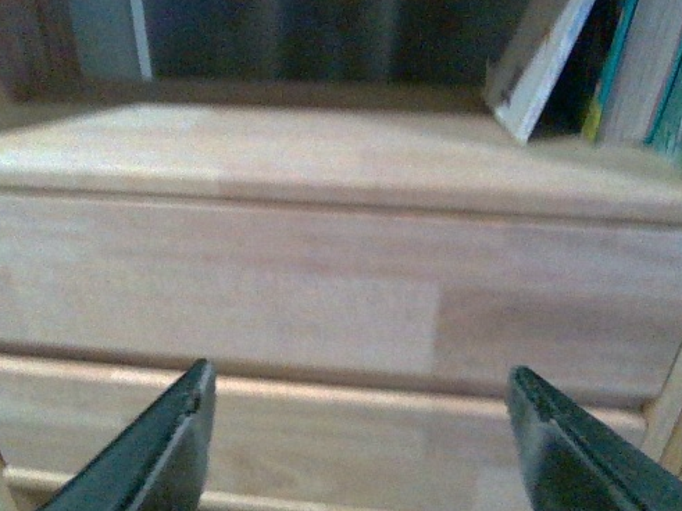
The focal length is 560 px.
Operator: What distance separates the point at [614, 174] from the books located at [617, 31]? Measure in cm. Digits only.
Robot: 10.5
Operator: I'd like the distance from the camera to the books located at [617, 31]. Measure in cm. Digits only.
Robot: 39.2
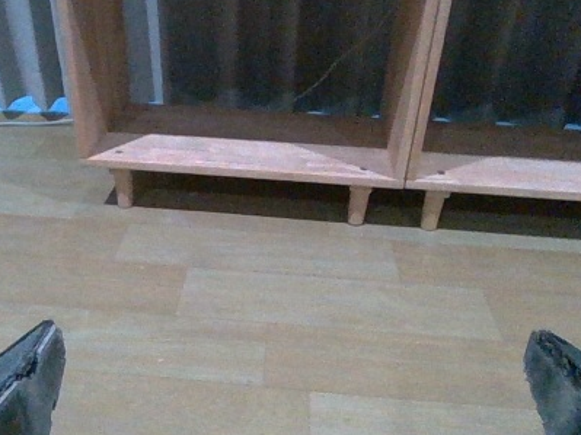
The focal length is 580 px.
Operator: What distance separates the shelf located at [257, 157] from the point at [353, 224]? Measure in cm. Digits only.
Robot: 22.6
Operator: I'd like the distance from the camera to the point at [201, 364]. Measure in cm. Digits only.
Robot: 79.9
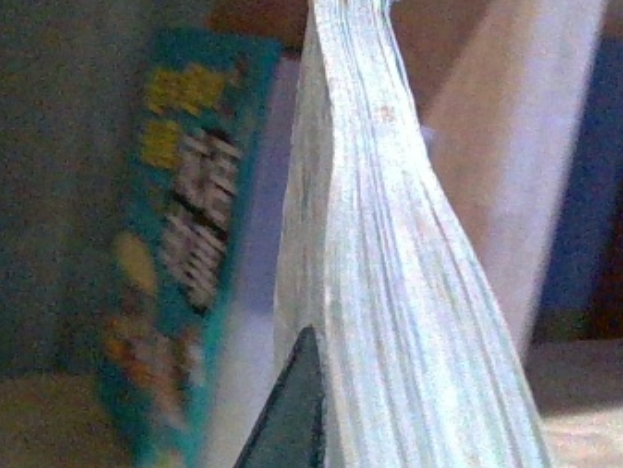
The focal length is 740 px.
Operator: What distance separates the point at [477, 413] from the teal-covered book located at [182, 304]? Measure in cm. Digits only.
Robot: 32.9
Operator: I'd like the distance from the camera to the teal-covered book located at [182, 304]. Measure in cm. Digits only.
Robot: 38.8
